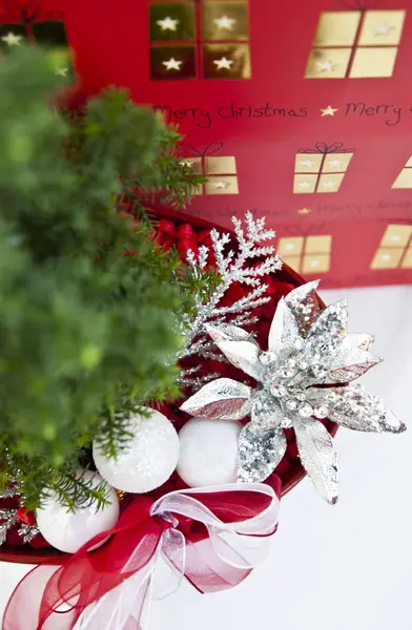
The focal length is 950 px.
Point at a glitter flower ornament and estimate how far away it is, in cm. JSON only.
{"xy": [294, 387], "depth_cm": 66.8}
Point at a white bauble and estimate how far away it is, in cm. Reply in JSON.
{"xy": [142, 456], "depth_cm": 59.0}
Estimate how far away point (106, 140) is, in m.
0.448
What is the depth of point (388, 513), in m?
0.839
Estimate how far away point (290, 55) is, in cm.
60.2
